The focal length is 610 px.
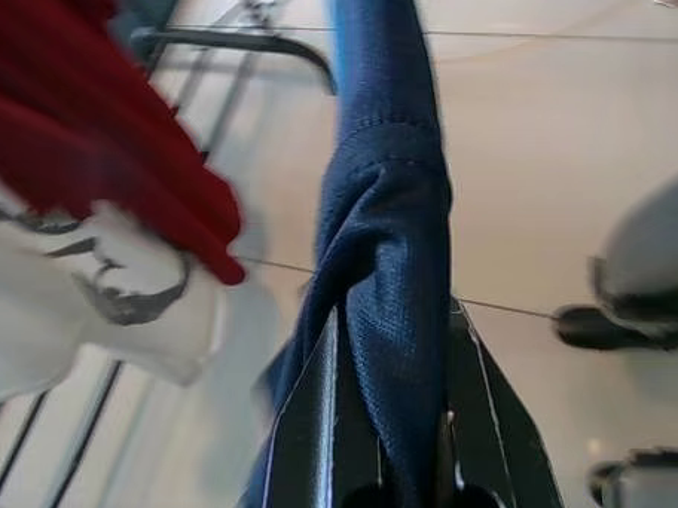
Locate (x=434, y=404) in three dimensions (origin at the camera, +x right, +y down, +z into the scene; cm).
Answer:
(1.2, 1.8, 7.3)

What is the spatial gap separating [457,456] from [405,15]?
88mm

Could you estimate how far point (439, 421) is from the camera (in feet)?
0.240

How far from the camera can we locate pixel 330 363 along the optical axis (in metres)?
0.077

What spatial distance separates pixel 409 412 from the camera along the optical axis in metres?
0.072

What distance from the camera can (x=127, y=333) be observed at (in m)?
0.686

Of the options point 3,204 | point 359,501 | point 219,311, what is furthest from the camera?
point 219,311

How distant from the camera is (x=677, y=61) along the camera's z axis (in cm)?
96.3

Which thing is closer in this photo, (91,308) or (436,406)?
(436,406)

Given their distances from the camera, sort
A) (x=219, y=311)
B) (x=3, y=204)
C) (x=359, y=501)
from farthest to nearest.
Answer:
(x=219, y=311), (x=3, y=204), (x=359, y=501)

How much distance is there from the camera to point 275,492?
6.5 centimetres

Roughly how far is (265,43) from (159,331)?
1.906 ft

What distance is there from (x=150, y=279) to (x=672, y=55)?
0.887 meters

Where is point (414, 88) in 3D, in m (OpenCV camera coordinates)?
(0.014, -0.030, 0.107)

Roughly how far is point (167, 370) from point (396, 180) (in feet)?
2.402

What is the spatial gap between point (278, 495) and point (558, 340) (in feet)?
2.853

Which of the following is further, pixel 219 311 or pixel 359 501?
pixel 219 311

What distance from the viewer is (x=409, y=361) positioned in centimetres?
7.4

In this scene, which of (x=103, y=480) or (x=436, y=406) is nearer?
(x=436, y=406)

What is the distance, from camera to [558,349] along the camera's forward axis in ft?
2.840

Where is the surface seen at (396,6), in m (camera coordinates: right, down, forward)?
(0.012, -0.050, 0.121)

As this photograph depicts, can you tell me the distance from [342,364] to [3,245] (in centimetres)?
57.1

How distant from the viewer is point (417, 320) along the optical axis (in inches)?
3.01
